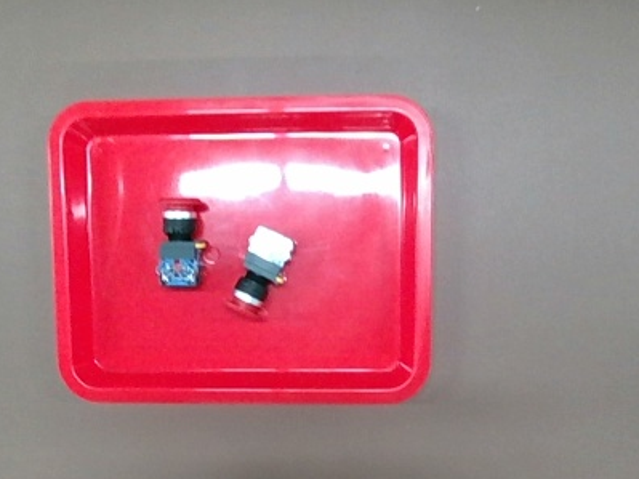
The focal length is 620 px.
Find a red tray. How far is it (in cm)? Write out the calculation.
Location: (325, 170)
Edge pixels: (53, 249), (430, 249)
Apparent size = 430 - 53 = 377 px
Real size ≈ 33.1 cm
Distance from the camera = focal length · real size / apparent size = 620 · 33.1 / 377 = 54.4 cm
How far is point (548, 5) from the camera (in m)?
0.53
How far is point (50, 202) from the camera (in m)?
0.57
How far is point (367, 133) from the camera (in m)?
0.55
